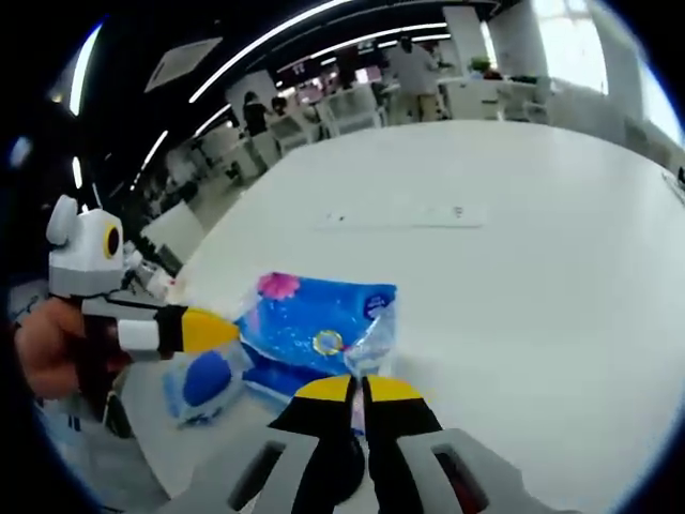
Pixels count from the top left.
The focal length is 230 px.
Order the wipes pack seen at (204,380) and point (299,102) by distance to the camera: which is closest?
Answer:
The wipes pack seen at (204,380), by the look of it.
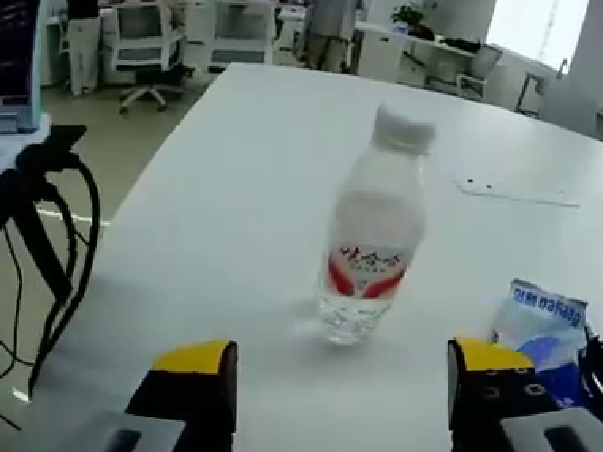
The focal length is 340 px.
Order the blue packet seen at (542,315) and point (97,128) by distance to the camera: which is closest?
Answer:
The blue packet seen at (542,315), by the look of it.
